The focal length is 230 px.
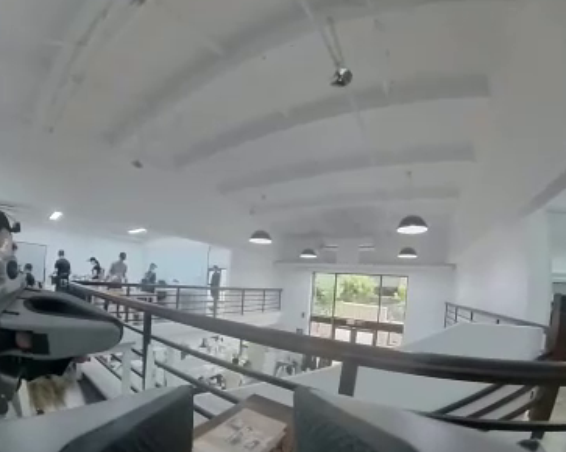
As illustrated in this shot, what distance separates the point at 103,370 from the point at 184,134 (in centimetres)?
405.9

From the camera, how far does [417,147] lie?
4.21 metres

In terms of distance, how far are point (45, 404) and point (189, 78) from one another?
13.542 ft

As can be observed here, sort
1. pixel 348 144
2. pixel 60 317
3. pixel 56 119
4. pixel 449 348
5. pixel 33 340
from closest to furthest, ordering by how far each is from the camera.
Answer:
pixel 33 340 < pixel 60 317 < pixel 449 348 < pixel 56 119 < pixel 348 144

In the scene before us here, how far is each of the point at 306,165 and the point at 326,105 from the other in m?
1.77

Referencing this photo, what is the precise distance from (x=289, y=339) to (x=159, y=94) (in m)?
3.69

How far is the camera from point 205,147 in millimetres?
4617

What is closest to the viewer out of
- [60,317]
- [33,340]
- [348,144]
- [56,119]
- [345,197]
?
[33,340]

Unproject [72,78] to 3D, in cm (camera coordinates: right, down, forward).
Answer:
(-251.0, -205.0, 211.8)

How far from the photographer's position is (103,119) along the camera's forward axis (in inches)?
125.48

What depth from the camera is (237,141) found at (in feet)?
14.06

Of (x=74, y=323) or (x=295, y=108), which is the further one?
(x=295, y=108)

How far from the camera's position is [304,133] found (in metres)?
4.17

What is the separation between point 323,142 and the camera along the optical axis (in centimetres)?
442.1

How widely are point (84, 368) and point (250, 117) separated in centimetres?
435.6

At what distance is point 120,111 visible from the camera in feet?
10.32

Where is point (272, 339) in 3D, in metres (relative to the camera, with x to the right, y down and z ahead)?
(-0.038, 0.499, 0.966)

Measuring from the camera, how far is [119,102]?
9.672ft

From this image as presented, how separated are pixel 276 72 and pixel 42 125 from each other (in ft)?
12.41

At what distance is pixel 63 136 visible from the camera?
10.222 ft

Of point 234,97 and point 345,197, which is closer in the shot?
point 234,97

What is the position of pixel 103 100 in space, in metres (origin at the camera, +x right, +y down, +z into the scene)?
(-2.550, -2.031, 2.808)

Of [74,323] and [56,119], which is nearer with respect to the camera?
[74,323]
